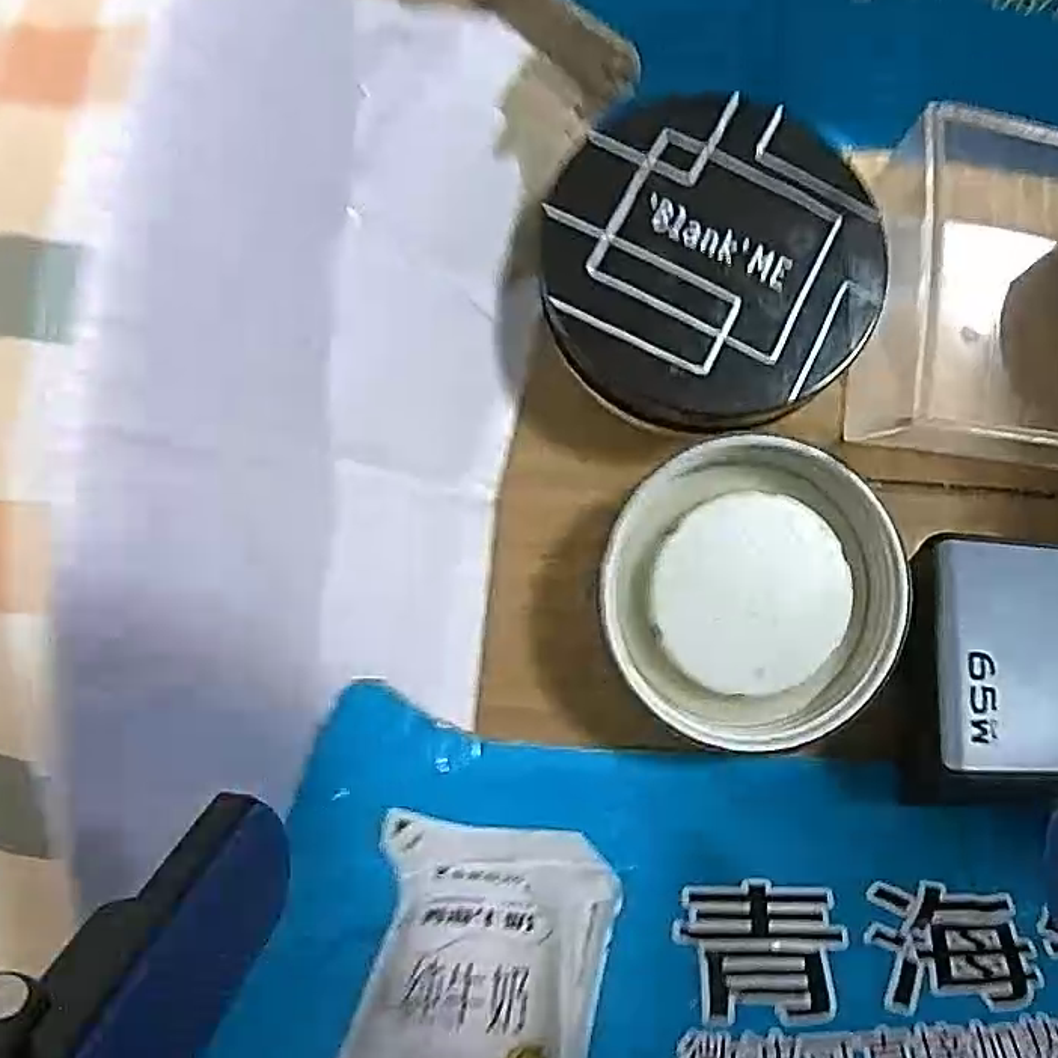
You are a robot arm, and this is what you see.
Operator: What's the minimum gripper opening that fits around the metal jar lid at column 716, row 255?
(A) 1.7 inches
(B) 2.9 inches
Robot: B
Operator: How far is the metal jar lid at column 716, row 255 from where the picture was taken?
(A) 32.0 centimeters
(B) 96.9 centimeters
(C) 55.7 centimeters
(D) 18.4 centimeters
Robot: D
